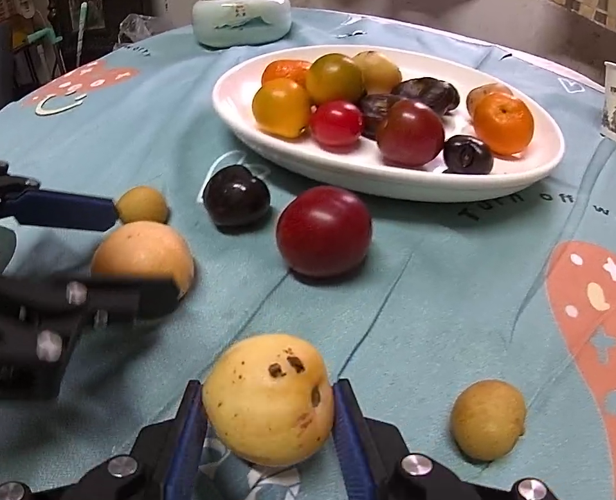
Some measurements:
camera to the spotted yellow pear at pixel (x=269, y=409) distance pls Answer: approx. 9.4 centimetres
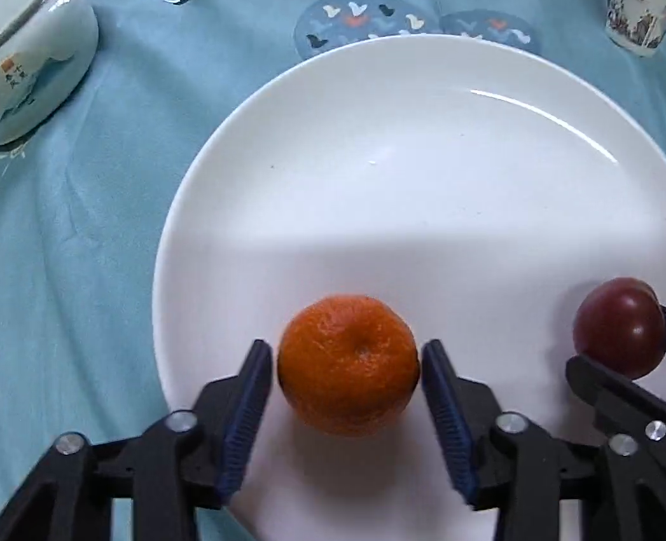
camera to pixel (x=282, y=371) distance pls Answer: approx. 11.4 centimetres
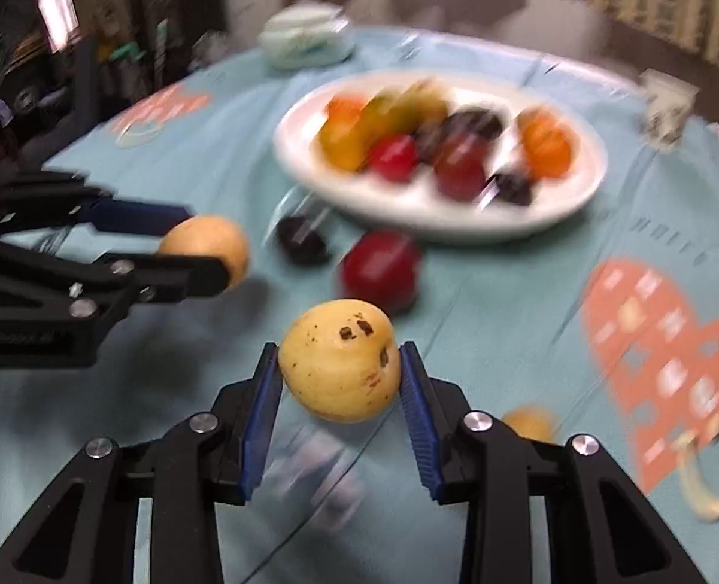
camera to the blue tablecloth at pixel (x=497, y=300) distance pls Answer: approx. 18.2 centimetres
